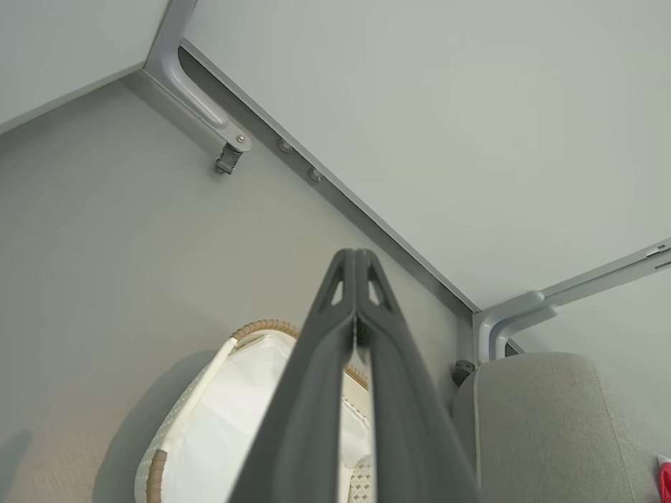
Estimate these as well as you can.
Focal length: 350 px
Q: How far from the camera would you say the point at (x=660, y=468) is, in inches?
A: 18.5
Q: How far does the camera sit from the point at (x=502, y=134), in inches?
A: 24.0
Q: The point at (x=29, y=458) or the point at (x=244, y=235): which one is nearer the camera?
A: point at (x=29, y=458)
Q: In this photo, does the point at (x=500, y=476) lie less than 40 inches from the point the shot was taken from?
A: yes
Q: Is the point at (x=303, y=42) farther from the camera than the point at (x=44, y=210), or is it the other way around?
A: point at (x=303, y=42)
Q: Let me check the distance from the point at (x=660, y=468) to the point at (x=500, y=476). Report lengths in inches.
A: 8.7
